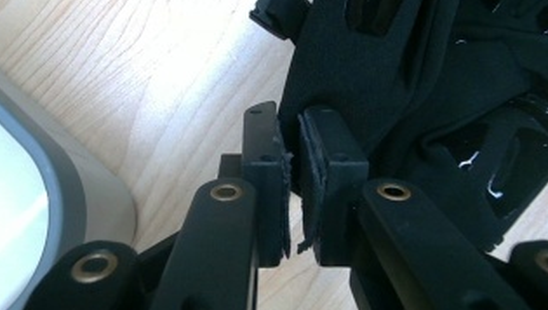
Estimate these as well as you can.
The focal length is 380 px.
| camera proximity the point at (46, 53) vs the point at (451, 176) | the point at (451, 176) |
| can see the fabric | yes |
| depth reading for the point at (112, 47) | 209 mm |
